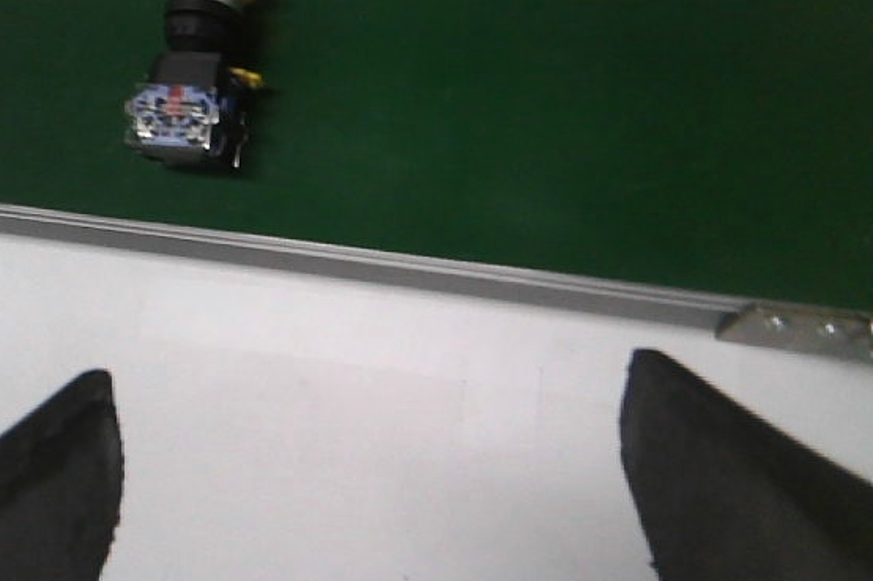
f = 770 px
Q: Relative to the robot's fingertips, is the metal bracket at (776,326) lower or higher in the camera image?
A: higher
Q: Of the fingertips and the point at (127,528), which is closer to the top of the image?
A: the fingertips
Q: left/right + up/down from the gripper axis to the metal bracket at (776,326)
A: 13.2 centimeters to the right and 5.7 centimeters down
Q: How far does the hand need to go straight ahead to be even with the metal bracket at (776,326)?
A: 13.1 centimeters
